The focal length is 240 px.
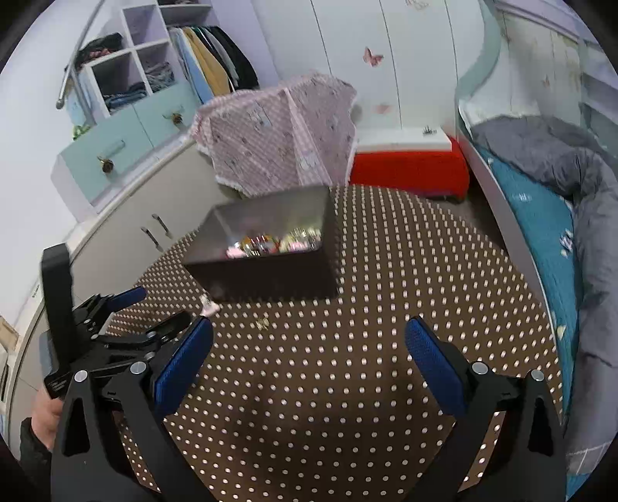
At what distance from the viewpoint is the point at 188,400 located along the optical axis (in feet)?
0.569

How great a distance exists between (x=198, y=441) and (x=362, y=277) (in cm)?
22.1

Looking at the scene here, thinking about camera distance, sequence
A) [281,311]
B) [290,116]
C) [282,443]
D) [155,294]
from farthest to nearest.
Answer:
[290,116] → [155,294] → [281,311] → [282,443]

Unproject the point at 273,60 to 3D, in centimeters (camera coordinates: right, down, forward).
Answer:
(-22.1, -123.5, 116.6)

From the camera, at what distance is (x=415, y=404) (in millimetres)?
133

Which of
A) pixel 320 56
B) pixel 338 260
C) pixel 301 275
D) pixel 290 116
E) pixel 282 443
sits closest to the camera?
pixel 282 443

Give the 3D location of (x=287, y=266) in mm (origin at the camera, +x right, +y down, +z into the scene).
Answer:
(-16, 12, 192)

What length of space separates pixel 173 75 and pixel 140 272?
982mm

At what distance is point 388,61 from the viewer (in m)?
1.018

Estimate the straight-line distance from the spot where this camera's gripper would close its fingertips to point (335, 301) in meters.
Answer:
0.092

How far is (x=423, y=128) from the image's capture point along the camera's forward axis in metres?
1.235

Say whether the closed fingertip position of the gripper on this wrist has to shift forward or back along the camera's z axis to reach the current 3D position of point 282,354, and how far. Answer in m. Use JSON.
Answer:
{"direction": "forward", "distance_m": 0.063}

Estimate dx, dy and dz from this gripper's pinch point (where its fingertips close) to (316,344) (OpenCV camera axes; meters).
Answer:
(0.007, 0.042, 0.062)

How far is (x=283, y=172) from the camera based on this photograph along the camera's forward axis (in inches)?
37.69

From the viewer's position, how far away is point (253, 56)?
1.102m

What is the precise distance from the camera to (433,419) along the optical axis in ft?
0.394

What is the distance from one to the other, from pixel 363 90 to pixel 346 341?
4.995 feet

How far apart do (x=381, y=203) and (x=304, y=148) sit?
2.035 ft

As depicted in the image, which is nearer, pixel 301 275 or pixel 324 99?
pixel 301 275

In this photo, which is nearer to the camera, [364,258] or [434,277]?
[434,277]

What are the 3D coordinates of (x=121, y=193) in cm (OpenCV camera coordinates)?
(-67.7, -21.3, 65.1)

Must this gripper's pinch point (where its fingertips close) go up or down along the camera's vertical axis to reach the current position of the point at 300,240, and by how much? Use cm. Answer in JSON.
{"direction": "up", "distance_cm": 5.0}

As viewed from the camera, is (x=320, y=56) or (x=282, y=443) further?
(x=320, y=56)

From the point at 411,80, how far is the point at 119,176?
158.5 centimetres

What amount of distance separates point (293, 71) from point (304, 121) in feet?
2.625

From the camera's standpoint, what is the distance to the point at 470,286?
18.3cm

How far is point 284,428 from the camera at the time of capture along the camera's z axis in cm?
14.4
